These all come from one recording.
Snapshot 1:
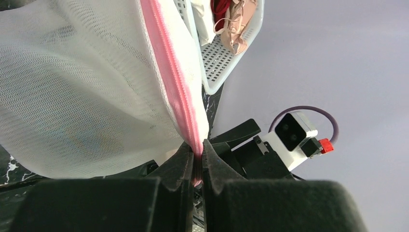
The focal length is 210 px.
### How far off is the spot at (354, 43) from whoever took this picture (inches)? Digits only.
25

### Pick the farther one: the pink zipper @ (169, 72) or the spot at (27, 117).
spot at (27, 117)

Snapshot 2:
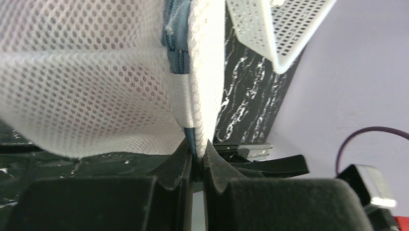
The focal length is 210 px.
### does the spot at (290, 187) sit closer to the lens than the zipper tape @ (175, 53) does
yes

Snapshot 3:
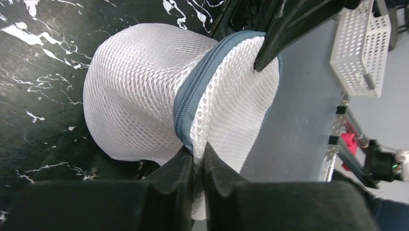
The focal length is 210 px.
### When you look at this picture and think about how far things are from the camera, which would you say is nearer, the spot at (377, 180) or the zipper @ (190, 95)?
zipper @ (190, 95)

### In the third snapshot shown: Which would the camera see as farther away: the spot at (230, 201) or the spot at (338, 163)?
spot at (338, 163)

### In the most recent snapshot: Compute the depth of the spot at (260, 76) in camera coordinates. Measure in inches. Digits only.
7

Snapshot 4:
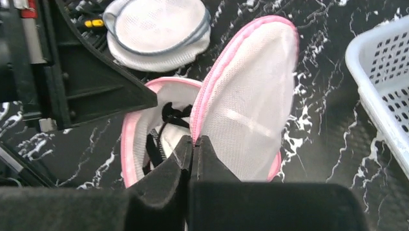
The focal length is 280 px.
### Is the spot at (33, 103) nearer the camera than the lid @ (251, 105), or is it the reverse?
lid @ (251, 105)

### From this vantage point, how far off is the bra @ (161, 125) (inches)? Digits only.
11

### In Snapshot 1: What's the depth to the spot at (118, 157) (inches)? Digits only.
7

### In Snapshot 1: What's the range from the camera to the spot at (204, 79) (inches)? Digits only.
17

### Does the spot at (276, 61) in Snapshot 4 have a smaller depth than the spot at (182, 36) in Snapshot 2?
no

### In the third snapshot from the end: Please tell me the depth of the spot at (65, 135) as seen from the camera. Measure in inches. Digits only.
6

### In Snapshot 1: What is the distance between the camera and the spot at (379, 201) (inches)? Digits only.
23

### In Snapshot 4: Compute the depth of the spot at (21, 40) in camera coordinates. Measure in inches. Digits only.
7

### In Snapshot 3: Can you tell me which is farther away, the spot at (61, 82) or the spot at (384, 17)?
spot at (384, 17)

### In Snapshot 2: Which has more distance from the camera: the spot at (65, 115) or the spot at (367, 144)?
spot at (367, 144)

